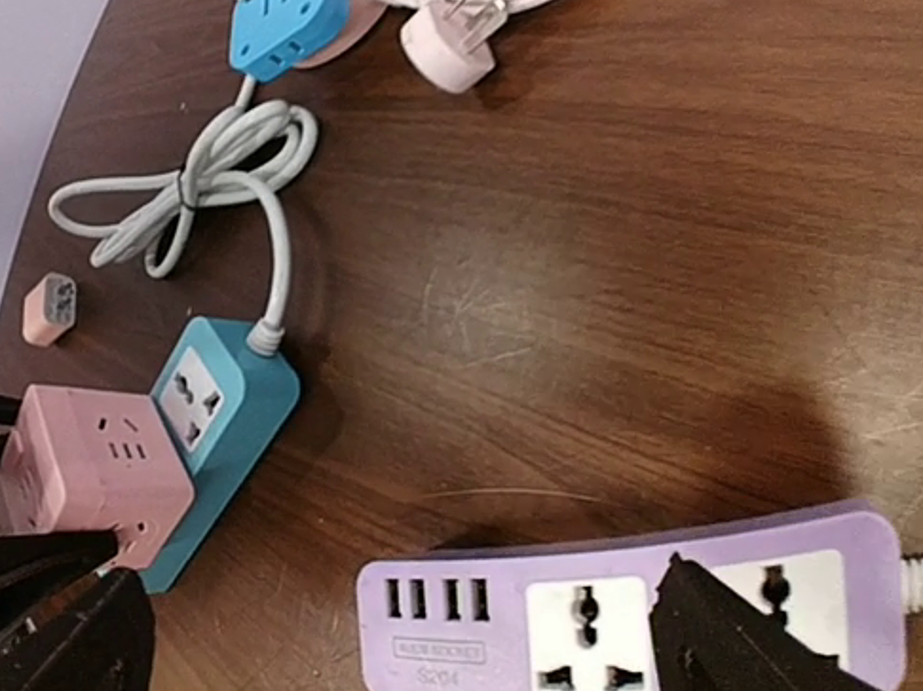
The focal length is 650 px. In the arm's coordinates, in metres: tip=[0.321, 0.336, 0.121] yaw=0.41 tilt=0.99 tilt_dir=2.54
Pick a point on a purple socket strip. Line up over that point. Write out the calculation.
Purple socket strip: pixel (532, 633)
Going straight down, the gripper lands at: (595, 563)
Gap right in the picture ≈ -0.019 m
Gap up in the picture ≈ -0.020 m
Picture right, in the arm's axes = (cos(yaw), sin(yaw)) = (cos(0.41), sin(0.41)) = (0.917, 0.399)
Picture up, in the arm's axes = (-sin(yaw), cos(yaw)) = (-0.399, 0.917)
Move = gap right × picture right + gap up × picture up = -0.019 × (0.917, 0.399) + (-0.020) × (-0.399, 0.917) = (-0.009, -0.026) m
Target = tip + move = (0.321, 0.336) + (-0.009, -0.026) = (0.312, 0.310) m
Length of the move = √((-0.009)² + (-0.026)²) = 0.028 m
Lined up to begin with (within 0.02 m)? 0.028 ≥ 0.02, so no
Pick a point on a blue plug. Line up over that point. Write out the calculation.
Blue plug: pixel (293, 16)
Going straight down, the gripper lands at: (595, 563)
Gap right in the picture ≈ -0.101 m
Gap up in the picture ≈ 0.221 m
Picture right, in the arm's axes = (cos(yaw), sin(yaw)) = (cos(0.41), sin(0.41)) = (0.917, 0.399)
Picture up, in the arm's axes = (-sin(yaw), cos(yaw)) = (-0.399, 0.917)
Move = gap right × picture right + gap up × picture up = -0.101 × (0.917, 0.399) + 0.221 × (-0.399, 0.917) = (-0.181, 0.162) m
Target = tip + move = (0.321, 0.336) + (-0.181, 0.162) = (0.140, 0.498) m
Length of the move = √((-0.181)² + 0.162²) = 0.243 m
Lined up to begin with (within 0.02 m)? 0.243 ≥ 0.02, so no
